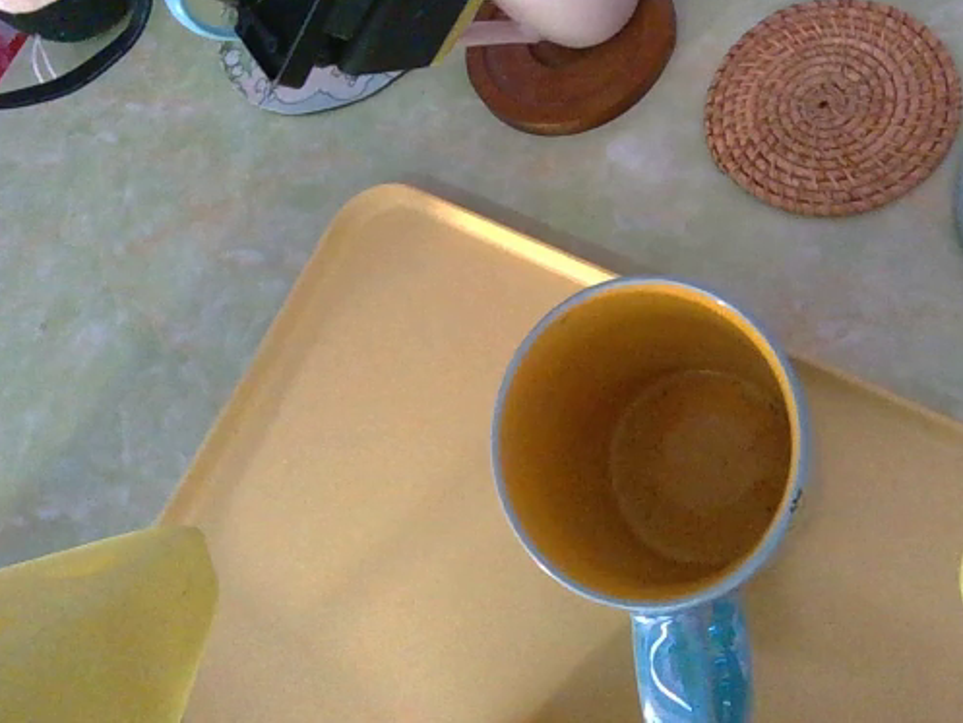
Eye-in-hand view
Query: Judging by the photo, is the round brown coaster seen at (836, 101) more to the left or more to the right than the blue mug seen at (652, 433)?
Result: Right
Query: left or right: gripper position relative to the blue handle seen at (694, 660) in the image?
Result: Left
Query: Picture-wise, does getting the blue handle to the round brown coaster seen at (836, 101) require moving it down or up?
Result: Up
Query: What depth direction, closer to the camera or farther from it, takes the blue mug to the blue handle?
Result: Closer
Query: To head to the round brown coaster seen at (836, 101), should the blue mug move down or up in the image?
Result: Up
